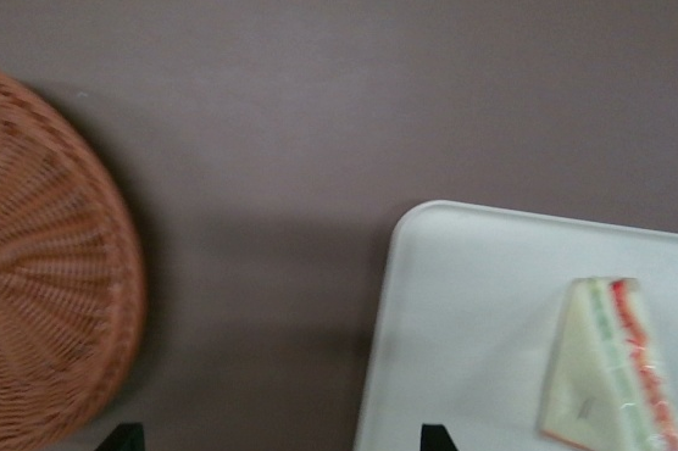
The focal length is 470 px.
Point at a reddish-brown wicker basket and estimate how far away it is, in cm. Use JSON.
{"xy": [14, 287], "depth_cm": 36.8}
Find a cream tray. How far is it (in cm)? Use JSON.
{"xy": [453, 323], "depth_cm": 39.2}
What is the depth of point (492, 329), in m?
0.394
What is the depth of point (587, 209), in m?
0.370
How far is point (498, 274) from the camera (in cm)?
38.2
